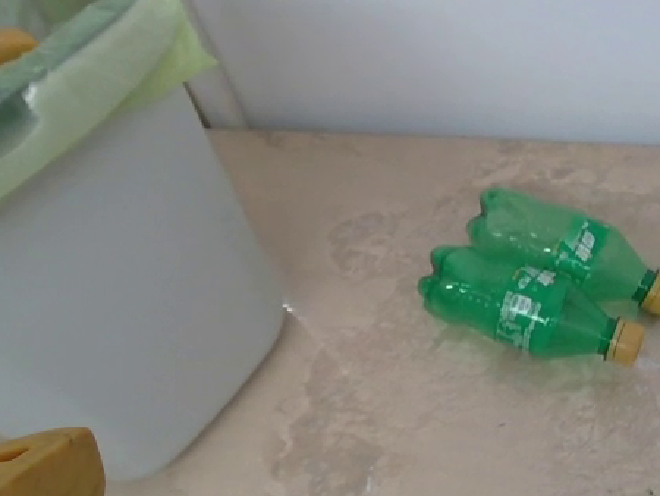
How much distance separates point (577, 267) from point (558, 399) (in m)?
0.096

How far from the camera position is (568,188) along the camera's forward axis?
517 millimetres

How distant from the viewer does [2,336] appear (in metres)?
0.293

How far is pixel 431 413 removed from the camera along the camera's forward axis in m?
0.418

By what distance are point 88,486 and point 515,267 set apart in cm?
35.8

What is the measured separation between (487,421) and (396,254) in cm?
17.8

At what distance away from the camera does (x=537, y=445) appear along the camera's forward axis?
1.248ft

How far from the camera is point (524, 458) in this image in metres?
0.378

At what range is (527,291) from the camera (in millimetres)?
389

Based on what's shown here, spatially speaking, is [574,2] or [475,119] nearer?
[574,2]

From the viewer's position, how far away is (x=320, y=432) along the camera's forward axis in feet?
1.426

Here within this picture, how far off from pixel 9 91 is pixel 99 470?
7.46 inches

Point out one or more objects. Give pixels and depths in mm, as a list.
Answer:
- green plastic bottles (525,311): 385 mm
- bench (402,458): 403 mm

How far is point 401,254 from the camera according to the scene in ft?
1.715

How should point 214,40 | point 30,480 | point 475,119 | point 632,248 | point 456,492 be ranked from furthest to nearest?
point 214,40 > point 475,119 > point 632,248 > point 456,492 > point 30,480

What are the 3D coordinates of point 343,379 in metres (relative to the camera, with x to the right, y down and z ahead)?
(0.012, 0.104, 0.458)

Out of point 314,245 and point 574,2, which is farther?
point 314,245

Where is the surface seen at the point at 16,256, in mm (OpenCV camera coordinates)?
(-142, 4, 276)
